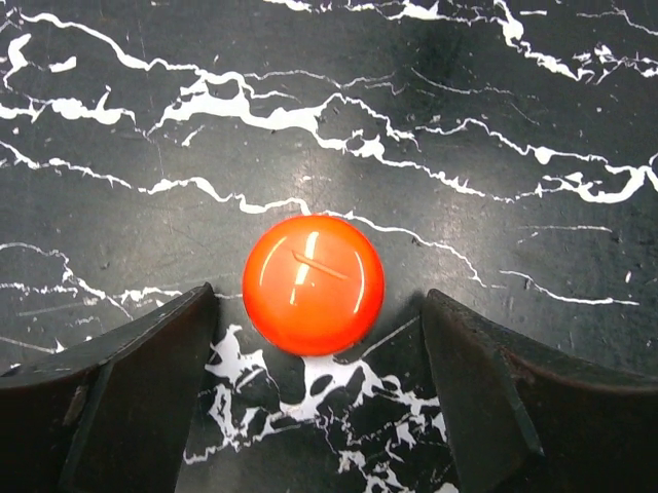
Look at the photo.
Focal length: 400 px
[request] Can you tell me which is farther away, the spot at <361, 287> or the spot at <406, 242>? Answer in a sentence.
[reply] In this photo, of the spot at <361, 287> and the spot at <406, 242>, the more distant one is the spot at <406, 242>.
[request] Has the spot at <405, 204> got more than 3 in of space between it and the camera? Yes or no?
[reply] Yes.
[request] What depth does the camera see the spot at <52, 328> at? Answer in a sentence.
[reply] From the viewpoint of this photo, the spot at <52, 328> is 5.9 in away.
